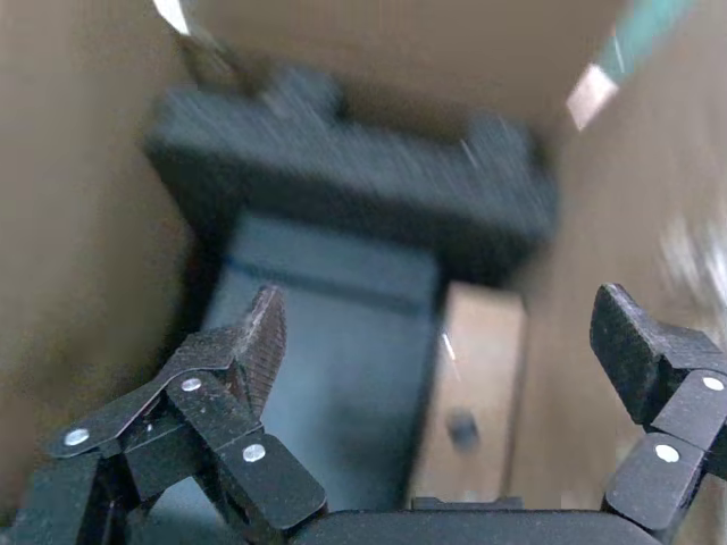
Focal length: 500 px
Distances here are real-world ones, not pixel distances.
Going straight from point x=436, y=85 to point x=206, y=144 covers 169 millimeters.
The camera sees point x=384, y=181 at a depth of 342 millimeters.
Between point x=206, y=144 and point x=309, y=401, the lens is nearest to point x=206, y=144.
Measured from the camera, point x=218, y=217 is 413 millimeters away.
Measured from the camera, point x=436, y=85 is 362 millimeters away.
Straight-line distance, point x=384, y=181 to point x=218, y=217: 150 millimeters.
